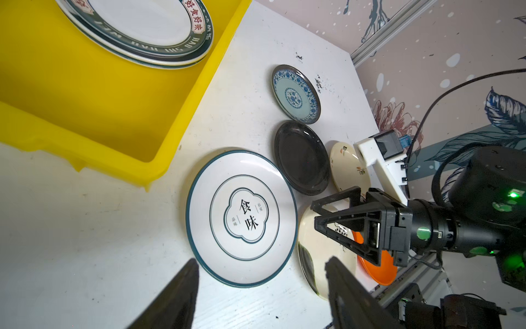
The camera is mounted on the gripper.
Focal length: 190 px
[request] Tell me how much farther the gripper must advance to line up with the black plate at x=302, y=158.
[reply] about 0.291 meters
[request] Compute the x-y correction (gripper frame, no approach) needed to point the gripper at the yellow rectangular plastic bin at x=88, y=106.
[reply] left: 0.209 meters and up: 0.042 meters
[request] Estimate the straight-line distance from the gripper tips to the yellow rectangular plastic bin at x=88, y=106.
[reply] about 0.269 meters
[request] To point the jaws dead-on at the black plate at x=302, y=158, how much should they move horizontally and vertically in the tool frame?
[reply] right: 0.086 meters and down: 0.085 meters
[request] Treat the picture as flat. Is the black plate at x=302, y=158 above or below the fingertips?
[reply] above
